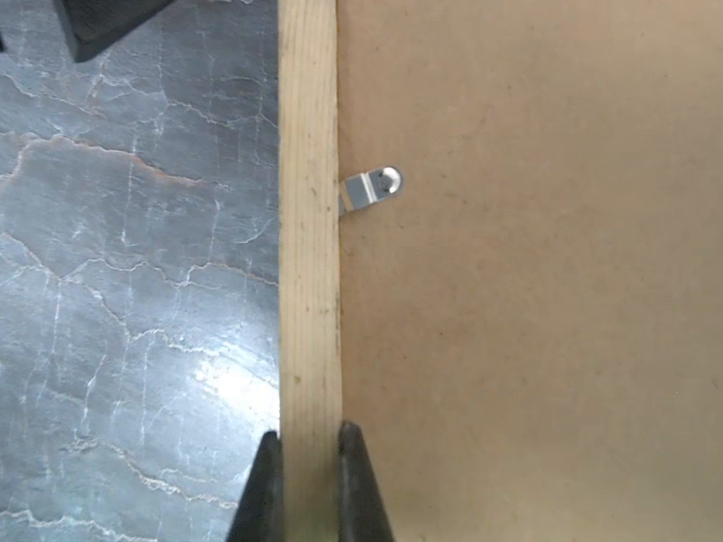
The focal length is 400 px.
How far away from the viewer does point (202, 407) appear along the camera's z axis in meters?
0.173

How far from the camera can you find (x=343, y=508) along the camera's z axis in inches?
3.00

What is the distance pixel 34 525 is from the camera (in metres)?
0.172

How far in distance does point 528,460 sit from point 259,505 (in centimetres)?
7.7

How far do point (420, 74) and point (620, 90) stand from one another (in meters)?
0.062

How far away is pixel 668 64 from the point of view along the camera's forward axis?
132mm

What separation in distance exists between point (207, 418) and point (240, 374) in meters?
0.023

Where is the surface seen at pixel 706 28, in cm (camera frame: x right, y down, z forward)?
(10.8, -7.3, 13.5)

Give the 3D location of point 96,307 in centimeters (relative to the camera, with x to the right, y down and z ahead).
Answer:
(-11.7, 1.5, 16.5)

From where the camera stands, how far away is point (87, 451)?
17.1 cm

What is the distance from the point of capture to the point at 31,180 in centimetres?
15.7

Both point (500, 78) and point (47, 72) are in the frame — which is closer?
point (500, 78)

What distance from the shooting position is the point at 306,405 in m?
0.087

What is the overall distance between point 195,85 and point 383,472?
0.154 meters

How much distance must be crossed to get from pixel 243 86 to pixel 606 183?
0.447 feet

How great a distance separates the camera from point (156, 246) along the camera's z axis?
164 mm

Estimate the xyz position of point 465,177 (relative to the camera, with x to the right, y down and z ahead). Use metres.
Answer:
(0.029, -0.026, 0.118)

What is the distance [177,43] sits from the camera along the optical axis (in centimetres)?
15.7

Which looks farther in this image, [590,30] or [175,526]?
[175,526]

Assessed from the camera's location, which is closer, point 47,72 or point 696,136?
point 696,136

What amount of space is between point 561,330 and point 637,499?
0.157 feet
